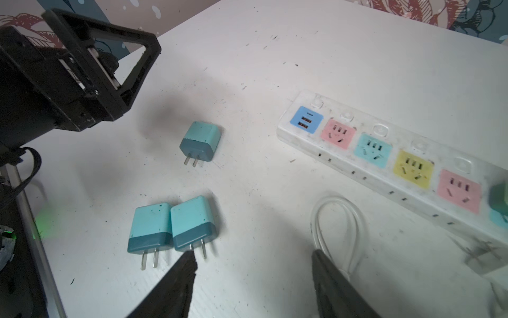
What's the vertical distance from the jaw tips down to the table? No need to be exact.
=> I'd estimate 11 cm.
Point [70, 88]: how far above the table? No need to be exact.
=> Its height is 14 cm.
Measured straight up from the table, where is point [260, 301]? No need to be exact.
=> Its height is 0 cm.
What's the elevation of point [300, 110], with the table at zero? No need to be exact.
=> It's 3 cm up.
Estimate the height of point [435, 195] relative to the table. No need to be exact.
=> It's 3 cm up.
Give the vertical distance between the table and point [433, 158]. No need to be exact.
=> Its height is 3 cm.
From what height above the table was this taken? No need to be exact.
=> The camera is at 22 cm.
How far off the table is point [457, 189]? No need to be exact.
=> It's 3 cm up.
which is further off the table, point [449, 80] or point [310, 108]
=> It's point [310, 108].
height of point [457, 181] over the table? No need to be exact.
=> Its height is 3 cm.
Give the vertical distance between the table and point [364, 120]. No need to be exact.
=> Its height is 3 cm.
